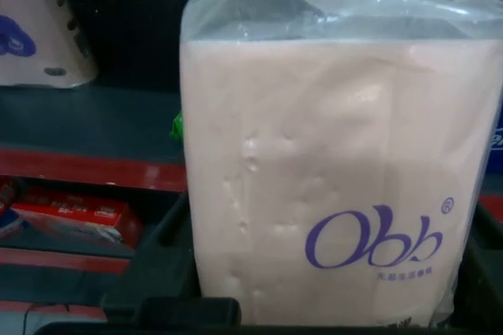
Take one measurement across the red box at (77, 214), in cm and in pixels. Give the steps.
True size ≈ 9.6 cm
Edges: (74, 234), (81, 196)
Size in pixels = √((81 − 74)² + (234 − 196)²) = 39 px
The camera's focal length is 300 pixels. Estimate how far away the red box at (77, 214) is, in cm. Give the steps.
Depth = focal length × true size ÷ size in pixels = 300 × 9.6 ÷ 39 = 73.8 cm
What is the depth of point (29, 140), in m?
0.422
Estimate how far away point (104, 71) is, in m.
0.510
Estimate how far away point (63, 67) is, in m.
0.462
